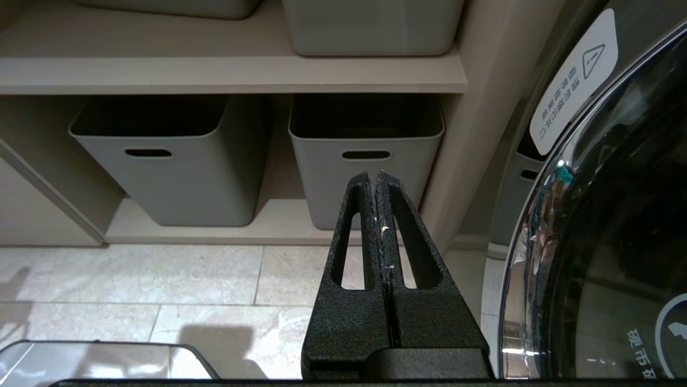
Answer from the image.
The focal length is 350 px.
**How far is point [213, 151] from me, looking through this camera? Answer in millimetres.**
Measured from the camera, point [213, 151] is 599 mm away.

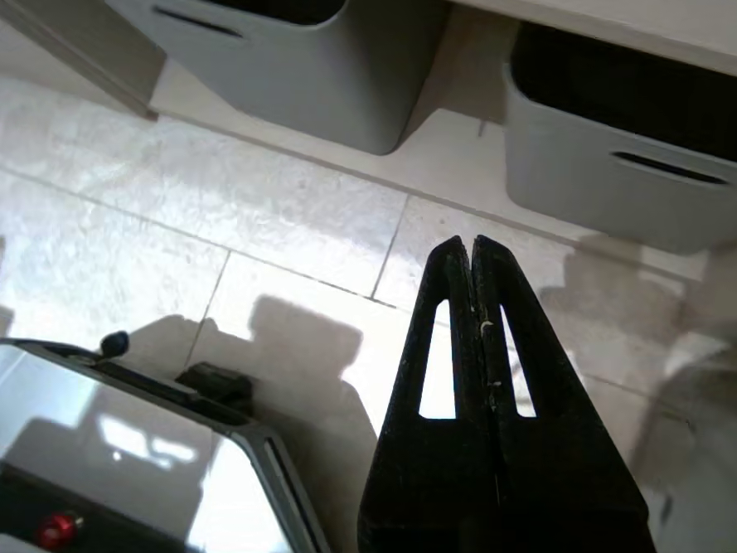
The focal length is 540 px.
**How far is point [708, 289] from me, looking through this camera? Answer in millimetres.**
Measured from the camera, point [708, 289] is 550 mm away.

